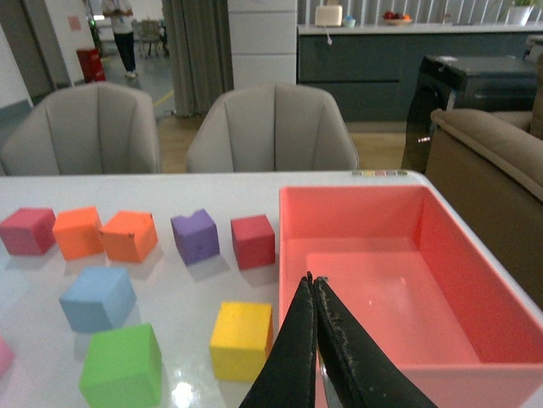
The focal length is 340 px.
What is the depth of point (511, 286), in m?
0.354
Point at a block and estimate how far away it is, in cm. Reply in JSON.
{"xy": [121, 376], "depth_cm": 31.9}
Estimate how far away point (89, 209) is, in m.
0.583
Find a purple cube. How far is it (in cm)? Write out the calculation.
Location: (195, 231)
Edges: (190, 216), (203, 259)
Size in pixels = √((203 - 190)² + (259 - 216)²) = 45 px
Physical size ≈ 7.4 cm
Depth = focal length × physical size / size in pixels = 340 × 7.4 / 45 = 55.9 cm
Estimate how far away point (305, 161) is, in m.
1.010
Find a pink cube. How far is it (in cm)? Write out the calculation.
Location: (253, 235)
Edges: (250, 217), (258, 266)
Size in pixels = √((258 - 250)² + (266 - 217)²) = 50 px
Physical size ≈ 7.9 cm
Depth = focal length × physical size / size in pixels = 340 × 7.9 / 50 = 53.7 cm
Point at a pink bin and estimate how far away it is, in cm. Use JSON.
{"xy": [417, 282], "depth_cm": 51.0}
